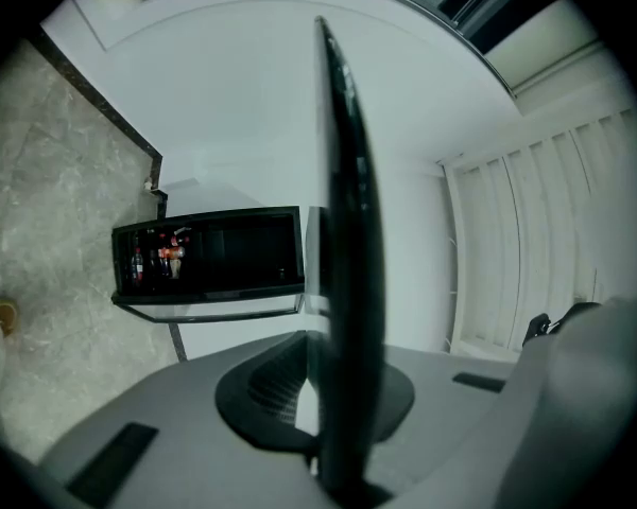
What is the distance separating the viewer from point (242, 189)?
98.3 centimetres

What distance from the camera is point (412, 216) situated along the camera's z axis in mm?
1331

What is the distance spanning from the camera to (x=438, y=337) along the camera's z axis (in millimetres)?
1472

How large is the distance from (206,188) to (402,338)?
207.8 cm

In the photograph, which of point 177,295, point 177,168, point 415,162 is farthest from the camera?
point 415,162

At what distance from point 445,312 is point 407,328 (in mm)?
581

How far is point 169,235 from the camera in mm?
676

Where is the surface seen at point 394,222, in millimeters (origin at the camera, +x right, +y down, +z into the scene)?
(644, -275, 1284)

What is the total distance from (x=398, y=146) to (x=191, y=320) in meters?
2.003

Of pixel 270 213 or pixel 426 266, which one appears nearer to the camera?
pixel 270 213

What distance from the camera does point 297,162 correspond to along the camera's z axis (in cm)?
105.1

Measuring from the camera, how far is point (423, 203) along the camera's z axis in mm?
1361

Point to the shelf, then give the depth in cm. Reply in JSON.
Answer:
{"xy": [248, 255], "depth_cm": 92.9}

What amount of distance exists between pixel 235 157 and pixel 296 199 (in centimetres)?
54.1

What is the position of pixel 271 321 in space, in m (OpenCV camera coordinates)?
(-0.319, 0.461, 1.014)

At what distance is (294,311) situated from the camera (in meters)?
0.955

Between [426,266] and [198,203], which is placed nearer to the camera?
[198,203]

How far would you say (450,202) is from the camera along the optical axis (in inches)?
55.49
